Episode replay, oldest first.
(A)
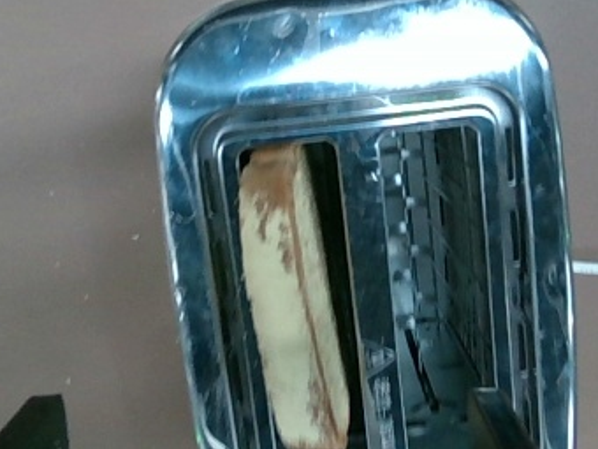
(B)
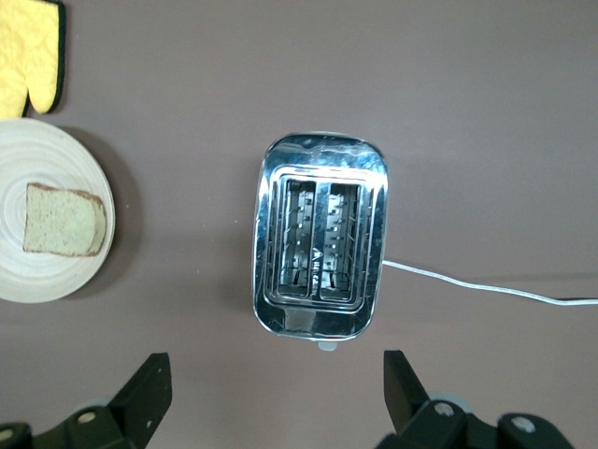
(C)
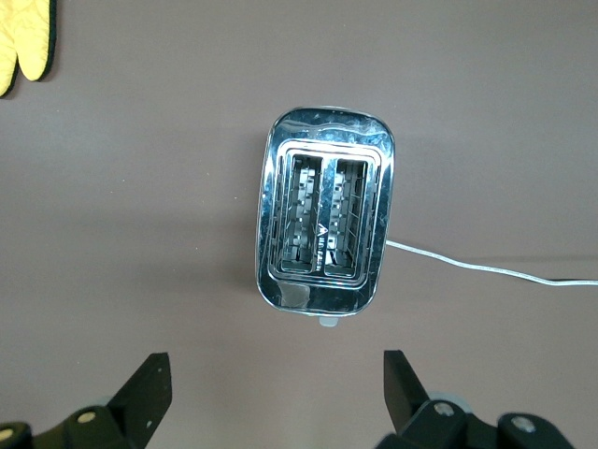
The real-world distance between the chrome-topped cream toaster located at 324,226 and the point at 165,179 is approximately 31.9 cm.
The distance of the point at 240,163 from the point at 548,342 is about 61.9 cm.
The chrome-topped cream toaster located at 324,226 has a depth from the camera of 43.0 cm.
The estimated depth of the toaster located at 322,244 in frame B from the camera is 43.2 cm.
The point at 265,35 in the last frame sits 57.1 cm from the camera.
